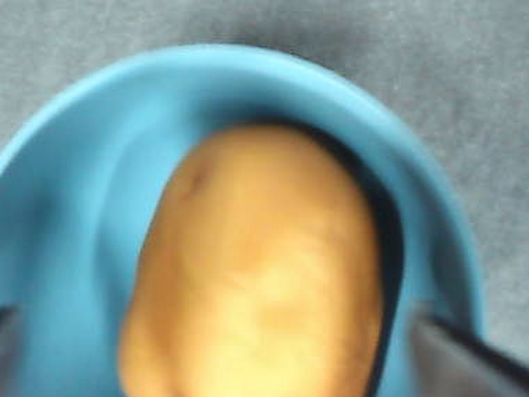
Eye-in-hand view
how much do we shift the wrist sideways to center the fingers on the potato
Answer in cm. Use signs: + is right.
0.7
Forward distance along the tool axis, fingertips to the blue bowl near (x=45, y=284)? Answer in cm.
4.1
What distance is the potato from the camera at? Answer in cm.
13.4
